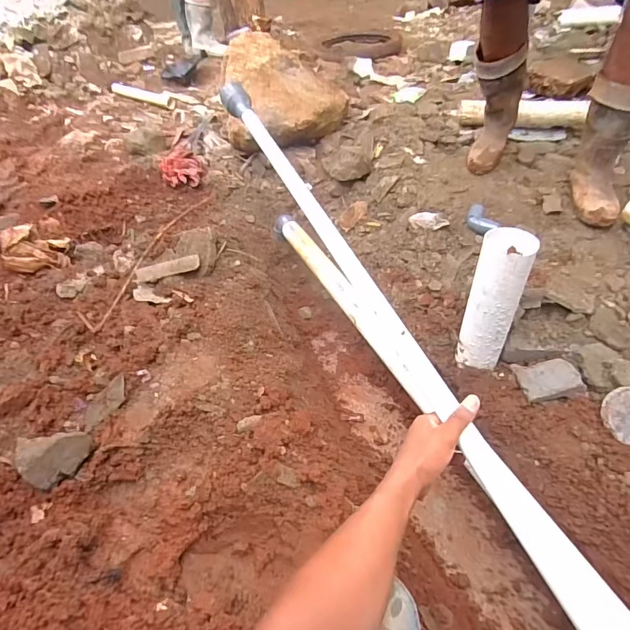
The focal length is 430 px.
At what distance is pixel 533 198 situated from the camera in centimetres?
118.6

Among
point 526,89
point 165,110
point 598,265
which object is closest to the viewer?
point 598,265

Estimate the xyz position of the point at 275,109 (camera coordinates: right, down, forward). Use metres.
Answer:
(-0.143, -0.743, 1.543)

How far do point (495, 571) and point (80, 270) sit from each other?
1.20 m

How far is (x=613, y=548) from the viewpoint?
27.26 inches

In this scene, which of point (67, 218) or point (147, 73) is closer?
point (67, 218)

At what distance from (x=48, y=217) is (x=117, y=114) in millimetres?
776

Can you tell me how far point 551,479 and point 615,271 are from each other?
0.52 metres

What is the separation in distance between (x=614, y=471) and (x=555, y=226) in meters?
0.62

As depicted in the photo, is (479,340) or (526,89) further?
(526,89)

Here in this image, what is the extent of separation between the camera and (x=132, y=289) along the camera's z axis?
1067 mm

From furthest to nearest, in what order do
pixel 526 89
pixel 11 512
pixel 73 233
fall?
pixel 526 89 > pixel 73 233 > pixel 11 512

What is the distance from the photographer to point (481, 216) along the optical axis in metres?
1.13

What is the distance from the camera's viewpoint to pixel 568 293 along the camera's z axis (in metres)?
0.94

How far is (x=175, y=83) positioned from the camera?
2.34 m

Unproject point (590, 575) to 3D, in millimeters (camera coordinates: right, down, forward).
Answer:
(431, 409, 675)

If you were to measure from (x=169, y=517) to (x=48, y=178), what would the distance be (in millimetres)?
1435

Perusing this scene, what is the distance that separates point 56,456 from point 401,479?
2.096ft

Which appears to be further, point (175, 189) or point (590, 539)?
point (175, 189)

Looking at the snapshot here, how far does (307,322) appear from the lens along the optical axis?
1.32 metres

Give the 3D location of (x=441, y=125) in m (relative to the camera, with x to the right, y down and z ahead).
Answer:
(0.484, -0.725, 1.640)

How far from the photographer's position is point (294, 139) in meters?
1.66

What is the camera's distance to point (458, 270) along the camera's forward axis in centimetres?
105.3
